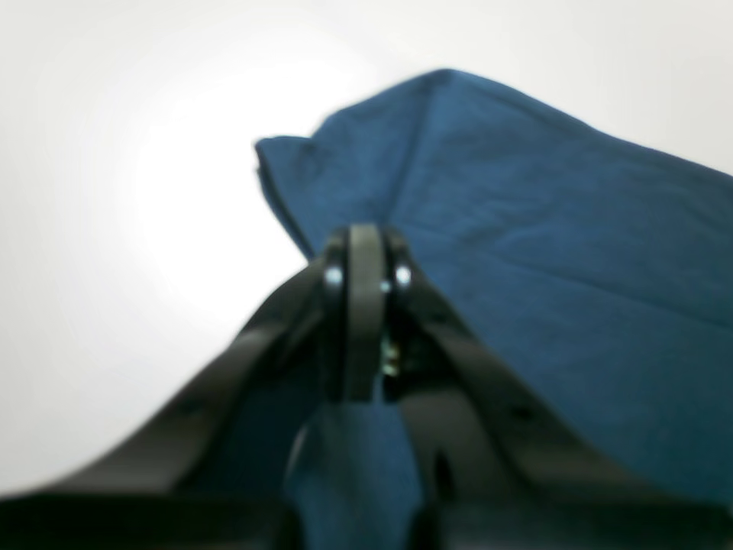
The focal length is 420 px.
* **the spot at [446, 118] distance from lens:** 9.1 inches
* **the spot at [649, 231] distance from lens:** 10.0 inches
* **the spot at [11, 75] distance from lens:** 6.9 inches
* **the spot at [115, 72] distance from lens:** 7.4 inches
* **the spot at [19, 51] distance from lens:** 7.1 inches
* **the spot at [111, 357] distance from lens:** 6.3 inches
